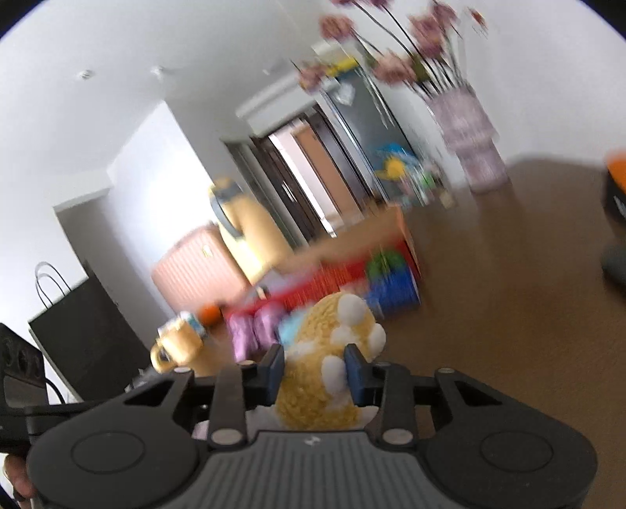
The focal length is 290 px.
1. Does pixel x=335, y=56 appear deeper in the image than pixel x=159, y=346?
Yes.
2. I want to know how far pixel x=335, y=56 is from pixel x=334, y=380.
401.0 cm.
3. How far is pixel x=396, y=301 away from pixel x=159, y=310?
407.4 cm.
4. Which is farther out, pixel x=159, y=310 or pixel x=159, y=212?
Pixel x=159, y=310.
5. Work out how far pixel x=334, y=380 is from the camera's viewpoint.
12.6 cm.
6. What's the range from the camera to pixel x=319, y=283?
41.0 cm.
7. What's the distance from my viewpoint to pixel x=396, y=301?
33.6 cm.
